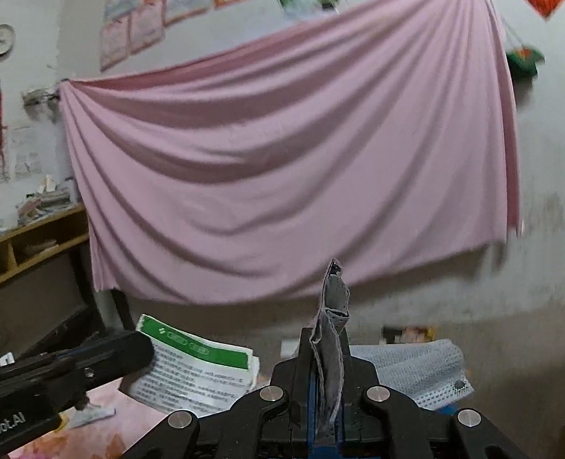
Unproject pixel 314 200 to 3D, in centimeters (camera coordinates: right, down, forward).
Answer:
(10.8, -10.1, 101.2)

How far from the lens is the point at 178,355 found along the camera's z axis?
0.134 metres

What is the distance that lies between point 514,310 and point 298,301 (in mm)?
990

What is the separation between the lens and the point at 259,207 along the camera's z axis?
105.1 centimetres

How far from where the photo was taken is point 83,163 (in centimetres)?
109.4

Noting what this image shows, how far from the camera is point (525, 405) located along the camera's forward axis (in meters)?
0.542

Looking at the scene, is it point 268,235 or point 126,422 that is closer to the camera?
point 126,422

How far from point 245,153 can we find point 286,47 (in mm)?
415

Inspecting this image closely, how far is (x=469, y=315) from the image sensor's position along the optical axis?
1.036 metres

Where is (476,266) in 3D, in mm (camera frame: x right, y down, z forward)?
(769, 134, 981)

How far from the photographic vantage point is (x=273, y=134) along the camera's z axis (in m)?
0.982

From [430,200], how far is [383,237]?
0.209 m

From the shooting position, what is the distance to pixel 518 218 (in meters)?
0.792

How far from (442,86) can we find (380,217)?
1.708 ft

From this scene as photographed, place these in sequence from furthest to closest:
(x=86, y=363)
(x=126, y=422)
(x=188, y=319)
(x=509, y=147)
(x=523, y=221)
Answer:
(x=188, y=319) > (x=523, y=221) > (x=509, y=147) > (x=126, y=422) > (x=86, y=363)

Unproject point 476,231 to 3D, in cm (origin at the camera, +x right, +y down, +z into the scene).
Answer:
(67.8, -0.8, 87.5)

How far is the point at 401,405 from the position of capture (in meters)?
0.065

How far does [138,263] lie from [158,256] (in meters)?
0.104

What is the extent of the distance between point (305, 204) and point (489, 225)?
665 mm

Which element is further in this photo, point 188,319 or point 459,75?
point 188,319

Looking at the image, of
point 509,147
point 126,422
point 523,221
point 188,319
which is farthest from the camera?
point 188,319

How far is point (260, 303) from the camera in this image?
1.217 m

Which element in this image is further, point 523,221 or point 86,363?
point 523,221
